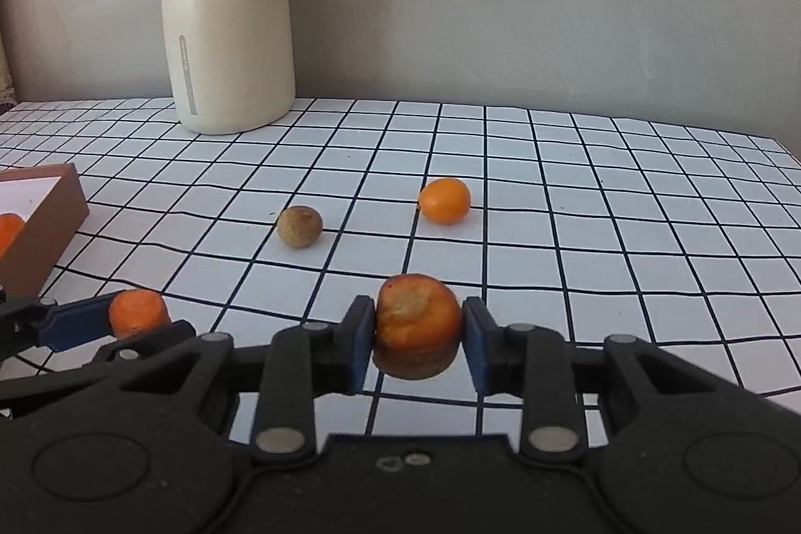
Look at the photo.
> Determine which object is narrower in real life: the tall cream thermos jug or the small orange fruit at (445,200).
the small orange fruit
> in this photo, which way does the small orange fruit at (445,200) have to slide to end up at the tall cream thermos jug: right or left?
left
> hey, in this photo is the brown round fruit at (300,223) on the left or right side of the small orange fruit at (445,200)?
left
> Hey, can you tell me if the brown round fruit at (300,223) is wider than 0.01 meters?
yes
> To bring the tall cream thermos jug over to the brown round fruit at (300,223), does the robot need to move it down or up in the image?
down
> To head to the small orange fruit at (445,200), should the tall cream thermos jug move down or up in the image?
down
